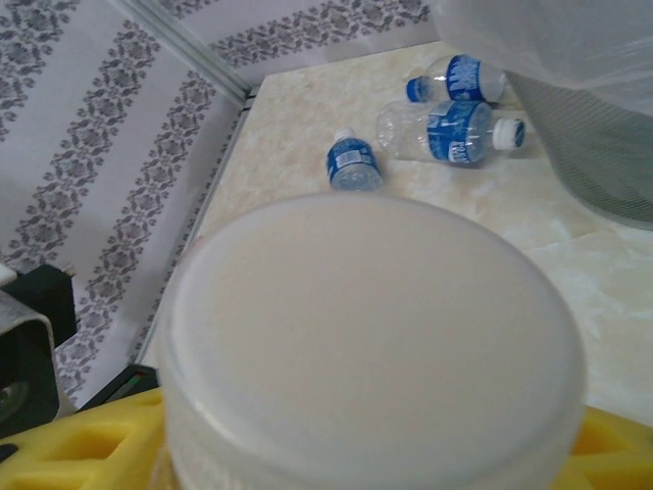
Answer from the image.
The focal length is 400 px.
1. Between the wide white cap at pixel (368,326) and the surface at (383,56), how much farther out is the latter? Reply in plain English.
547 mm.
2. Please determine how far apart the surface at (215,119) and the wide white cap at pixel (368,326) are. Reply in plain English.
The distance is about 871 mm.
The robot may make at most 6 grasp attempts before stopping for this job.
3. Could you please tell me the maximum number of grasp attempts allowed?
6 grasp attempts
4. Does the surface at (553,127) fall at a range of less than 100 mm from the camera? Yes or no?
No
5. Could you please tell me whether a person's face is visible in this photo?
No, there is no face in view.
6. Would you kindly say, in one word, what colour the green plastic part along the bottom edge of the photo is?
Yellow
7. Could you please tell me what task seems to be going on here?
Collecting plastic bottles
